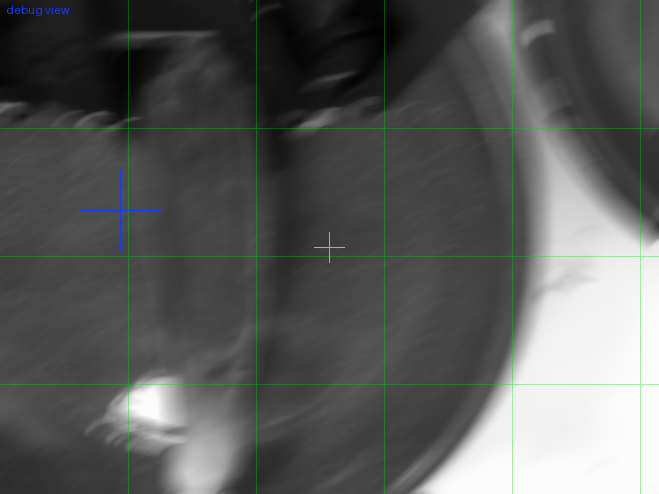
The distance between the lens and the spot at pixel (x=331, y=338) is 24 centimeters.
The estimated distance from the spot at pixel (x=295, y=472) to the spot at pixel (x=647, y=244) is 16 centimeters.
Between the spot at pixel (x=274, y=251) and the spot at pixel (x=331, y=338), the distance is 4 centimeters.
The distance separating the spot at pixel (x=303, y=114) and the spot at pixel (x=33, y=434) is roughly 18 centimeters.
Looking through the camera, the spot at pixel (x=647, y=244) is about 24 centimeters away.
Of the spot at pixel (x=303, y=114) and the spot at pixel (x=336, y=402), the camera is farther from the spot at pixel (x=336, y=402).
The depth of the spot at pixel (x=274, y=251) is 23 centimeters.
